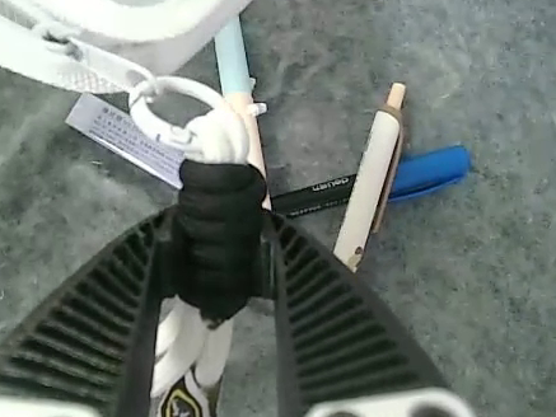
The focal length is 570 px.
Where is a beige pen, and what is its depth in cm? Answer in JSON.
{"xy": [372, 173], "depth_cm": 22.5}
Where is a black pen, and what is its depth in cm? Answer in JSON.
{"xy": [309, 197], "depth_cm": 23.4}
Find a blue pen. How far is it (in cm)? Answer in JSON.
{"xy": [426, 173], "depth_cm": 23.7}
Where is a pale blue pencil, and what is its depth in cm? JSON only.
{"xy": [230, 57], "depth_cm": 24.1}
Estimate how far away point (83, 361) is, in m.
0.085
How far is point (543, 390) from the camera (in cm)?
22.4
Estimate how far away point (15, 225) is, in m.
0.237
